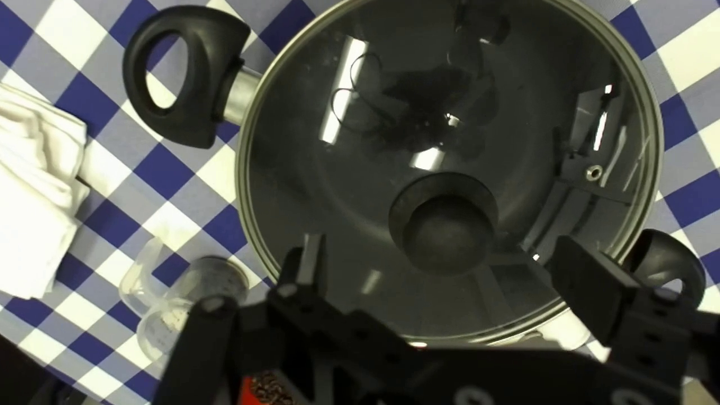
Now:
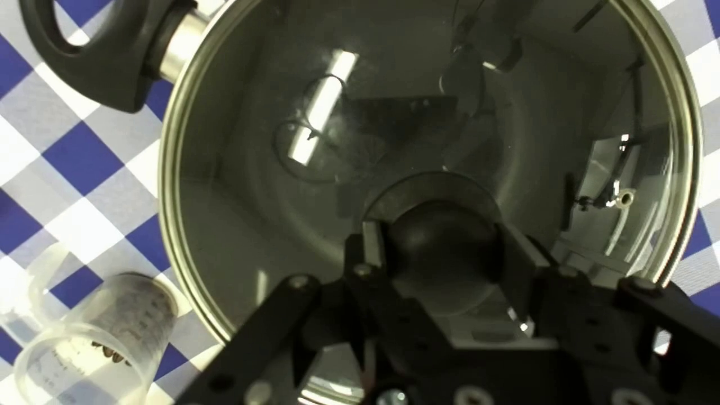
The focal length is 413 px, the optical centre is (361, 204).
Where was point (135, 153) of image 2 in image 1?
[202, 163]
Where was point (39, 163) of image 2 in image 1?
[132, 178]
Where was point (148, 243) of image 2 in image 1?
[220, 232]
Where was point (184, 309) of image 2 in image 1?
[254, 281]
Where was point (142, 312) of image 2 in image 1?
[221, 287]
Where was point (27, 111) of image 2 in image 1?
[119, 139]
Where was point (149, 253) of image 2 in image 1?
[222, 240]
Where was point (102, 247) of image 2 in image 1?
[185, 237]
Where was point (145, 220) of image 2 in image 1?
[216, 215]
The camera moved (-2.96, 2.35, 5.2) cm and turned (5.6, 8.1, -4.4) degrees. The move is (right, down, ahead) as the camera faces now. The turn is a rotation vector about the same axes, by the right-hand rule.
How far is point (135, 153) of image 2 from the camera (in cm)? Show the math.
Match in image 1: (202, 163)
Lens distortion: small
With the camera's turn undone = (202, 163) rotated by (-5.6, -8.1, 4.4) degrees = (134, 187)
Parallax in y = 187 - 153 = 34 px
Pixels from centre = 187 - 204 = -17 px
Depth = (focal length * move down - pixels from centre * move ahead) / parallax = (413 * 2.35 - (-17) * 5.2) / 34 = (970.55 - (-88.4)) / 34 = 1058.95 / 34 = 31.1 cm
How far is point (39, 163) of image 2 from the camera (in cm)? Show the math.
Match in image 1: (132, 178)
Lens distortion: small
With the camera's turn undone = (132, 178) rotated by (-5.6, -8.1, 4.4) degrees = (51, 196)
Parallax in y = 196 - 163 = 33 px
Pixels from centre = 196 - 204 = -8 px
Depth = (focal length * move down - pixels from centre * move ahead) / parallax = (413 * 2.35 - (-8) * 5.2) / 33 = (970.55 - (-41.6)) / 33 = 1012.15 / 33 = 30.7 cm
